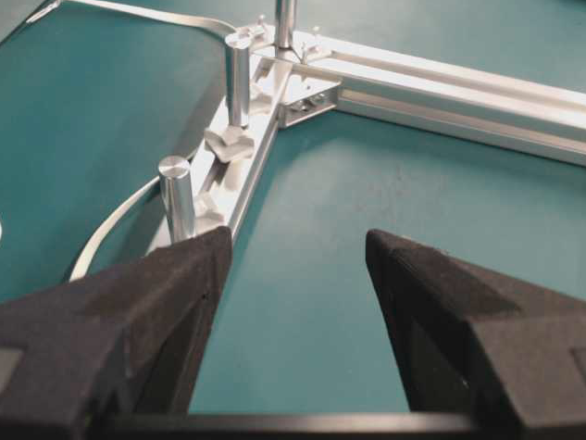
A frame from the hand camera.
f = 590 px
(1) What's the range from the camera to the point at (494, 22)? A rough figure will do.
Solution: 43 cm.
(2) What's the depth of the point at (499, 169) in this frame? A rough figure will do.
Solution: 35 cm.
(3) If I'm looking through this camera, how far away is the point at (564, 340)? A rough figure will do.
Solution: 9 cm.
